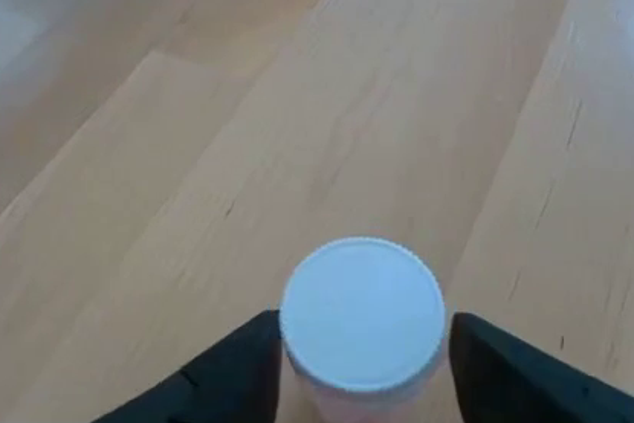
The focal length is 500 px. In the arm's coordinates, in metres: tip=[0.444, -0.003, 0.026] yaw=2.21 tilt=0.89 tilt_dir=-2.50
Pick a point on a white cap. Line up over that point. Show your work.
White cap: pixel (361, 315)
Going straight down, the gripper lands at: (369, 338)
Gap right in the picture: about -0.004 m
Gap up in the picture: about -0.008 m, ignoring height (the point only appears above the landing spot because of the viewpoint)
Picture right, in the arm's axes = (cos(yaw), sin(yaw)) = (cos(2.21), sin(2.21)) = (-0.597, 0.803)
Picture up, in the arm's axes = (-sin(yaw), cos(yaw)) = (-0.803, -0.597)
Move = gap right * picture right + gap up * picture up = -0.004 * (-0.597, 0.803) + (-0.008) * (-0.803, -0.597) = (0.009, 0.002) m
New position = tip + move = (0.444, -0.003) + (0.009, 0.002) = (0.453, -0.001) m
Length of the move = sqrt(0.009^2 + 0.002^2) = 0.009 m
Lined up before the move (within 0.02 m)? 0.009 < 0.02, so yes
